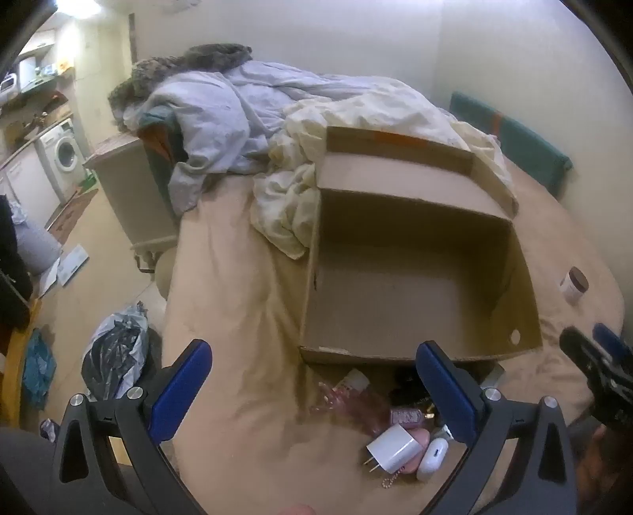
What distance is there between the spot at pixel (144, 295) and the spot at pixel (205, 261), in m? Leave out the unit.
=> 0.725
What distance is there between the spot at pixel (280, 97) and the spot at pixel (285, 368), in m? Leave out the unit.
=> 0.800
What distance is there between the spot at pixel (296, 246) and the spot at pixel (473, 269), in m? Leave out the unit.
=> 0.290
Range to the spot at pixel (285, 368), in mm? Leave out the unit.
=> 260
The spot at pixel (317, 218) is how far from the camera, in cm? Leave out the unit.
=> 25.3
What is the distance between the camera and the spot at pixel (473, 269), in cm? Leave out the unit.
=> 33.6
